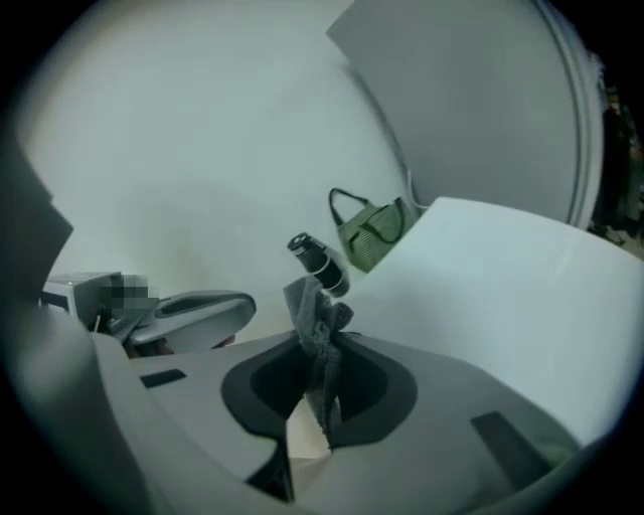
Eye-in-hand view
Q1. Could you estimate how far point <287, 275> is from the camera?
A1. about 19.3 inches

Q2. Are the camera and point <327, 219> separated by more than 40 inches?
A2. no

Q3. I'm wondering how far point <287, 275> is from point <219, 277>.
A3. about 8.6 inches

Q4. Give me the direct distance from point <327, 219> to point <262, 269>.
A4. about 10.5 inches

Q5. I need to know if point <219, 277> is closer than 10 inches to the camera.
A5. no

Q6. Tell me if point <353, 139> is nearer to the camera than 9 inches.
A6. no

